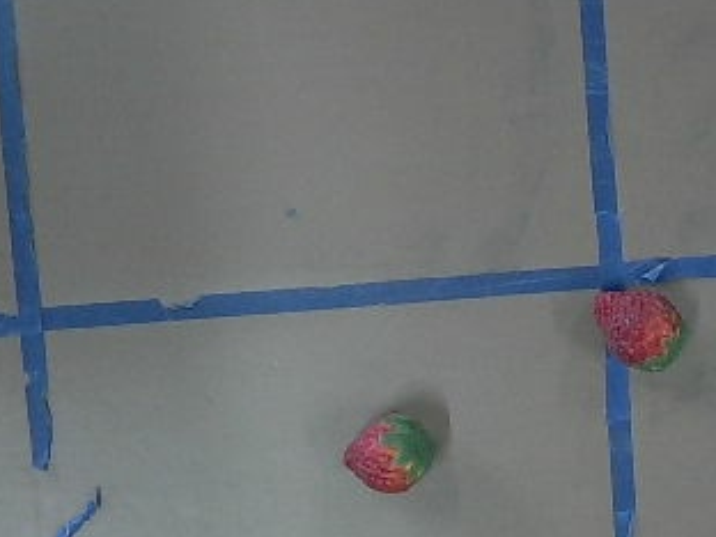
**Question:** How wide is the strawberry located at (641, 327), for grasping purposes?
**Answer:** Something like 0.032m.

